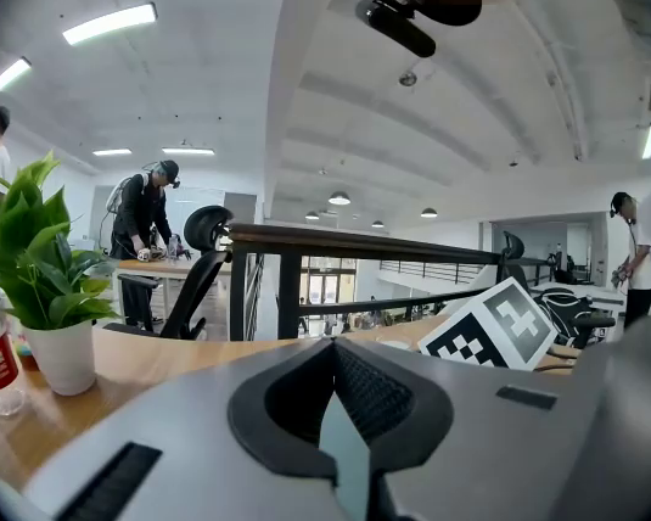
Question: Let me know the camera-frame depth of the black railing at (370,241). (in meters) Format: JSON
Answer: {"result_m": 0.636}

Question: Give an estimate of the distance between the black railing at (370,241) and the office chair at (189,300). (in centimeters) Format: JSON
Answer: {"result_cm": 61.0}

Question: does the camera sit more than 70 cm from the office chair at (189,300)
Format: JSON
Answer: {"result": false}

